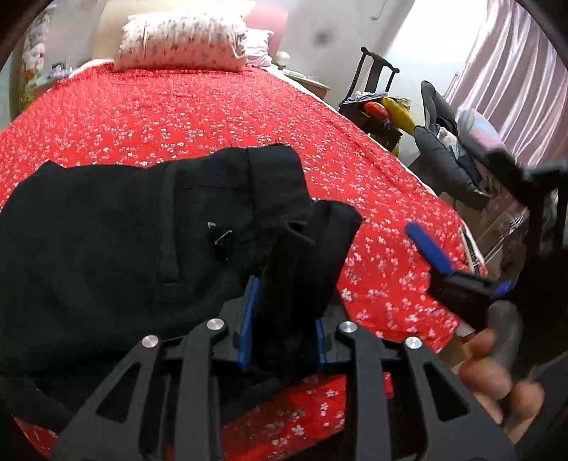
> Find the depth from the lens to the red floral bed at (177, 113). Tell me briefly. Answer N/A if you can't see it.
15.1 inches or so.
